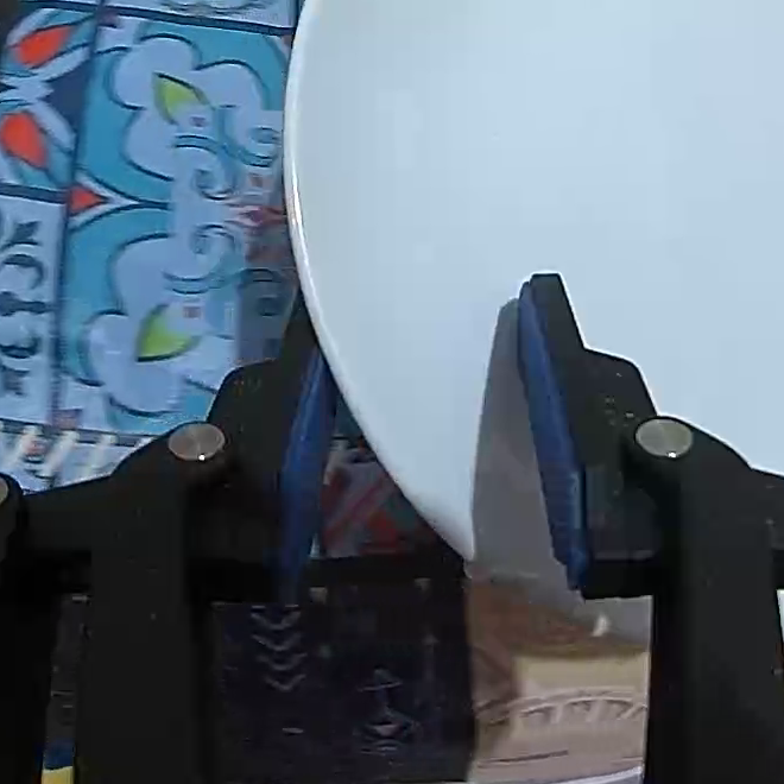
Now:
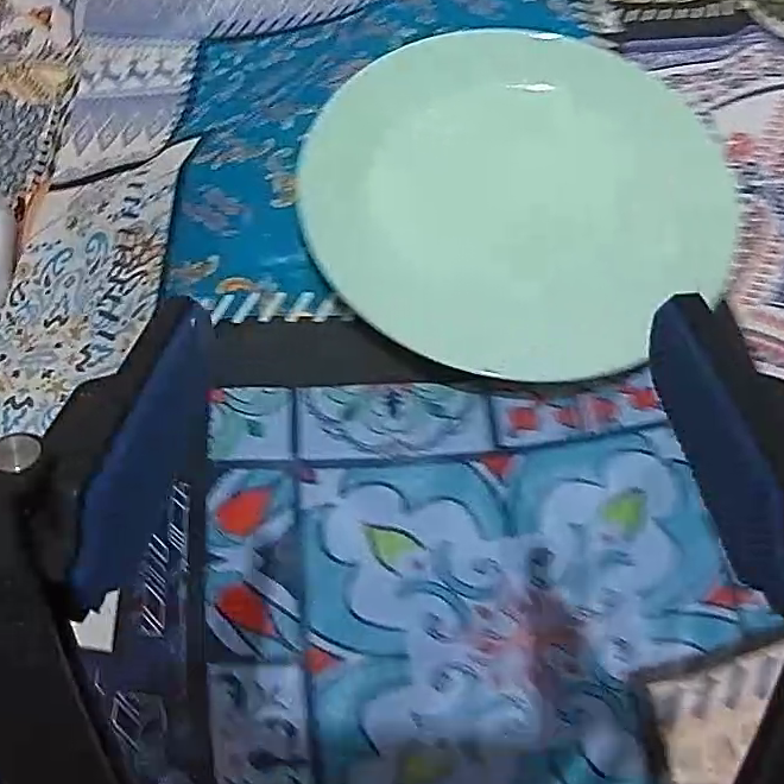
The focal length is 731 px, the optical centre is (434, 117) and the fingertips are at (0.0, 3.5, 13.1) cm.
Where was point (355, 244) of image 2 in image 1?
out of view
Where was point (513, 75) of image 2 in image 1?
out of view
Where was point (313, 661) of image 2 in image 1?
[75, 198]
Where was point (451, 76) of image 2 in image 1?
out of view
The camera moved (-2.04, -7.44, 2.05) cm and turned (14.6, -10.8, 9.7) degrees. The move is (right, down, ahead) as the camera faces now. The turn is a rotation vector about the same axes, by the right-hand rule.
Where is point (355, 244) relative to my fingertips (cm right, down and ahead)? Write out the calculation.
Match in image 1: out of view, so can't triangulate
Depth by eye ≈ 27.6 cm
Right of the camera = (x - centre x) · depth / focal length = (355 - 434) · 27.6 / 731 = -3.0 cm
Down from the camera = (y - centre y) · depth / focal length = (244 - 117) · 27.6 / 731 = 4.8 cm
From the fingertips = (right, down, depth) - fingertips = (-3.0, 4.8, 27.6) - (0.0, 3.5, 13.1) = (-3.0, 1.3, 14.5) cm
Would closing now pinch that exact spot? no
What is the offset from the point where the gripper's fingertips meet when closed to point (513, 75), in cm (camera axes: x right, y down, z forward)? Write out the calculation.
Match in image 1: out of view, so can't triangulate
Depth by eye ≈ 35.2 cm
Right of the camera = (x - centre x) · depth / focal length = (513 - 434) · 35.2 / 731 = 3.8 cm
Down from the camera = (y - centre y) · depth / focal length = (75 - 117) · 35.2 / 731 = -2.0 cm
From the fingertips = (right, down, depth) - fingertips = (3.8, -2.0, 35.2) - (0.0, 3.5, 13.1) = (3.8, -5.5, 22.1) cm
Would closing now pinch that exact spot? no
